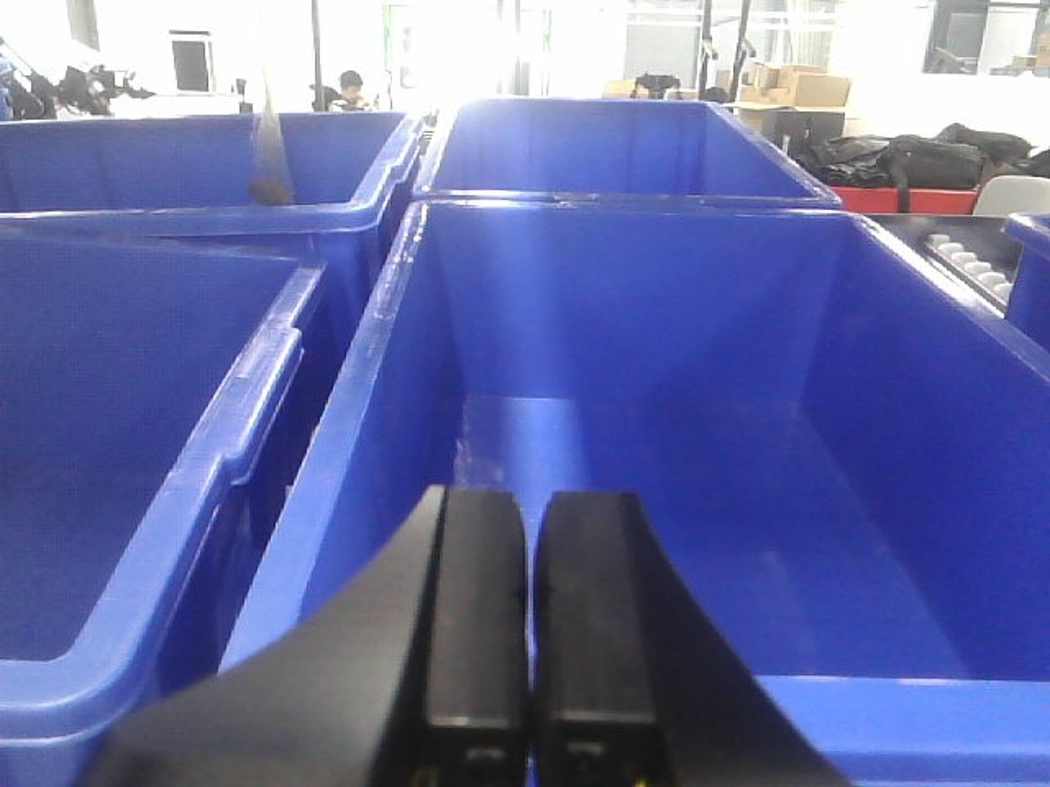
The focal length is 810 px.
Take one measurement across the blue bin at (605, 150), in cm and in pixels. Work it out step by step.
Actual span: about 34.0 cm
Endpoints: (432, 145), (784, 157)
Apparent span = sqrt((784 - 432)^2 + (157 - 145)^2) = 352 px
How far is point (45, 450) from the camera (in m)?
0.575
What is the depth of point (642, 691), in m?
0.074
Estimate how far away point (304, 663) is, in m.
0.074
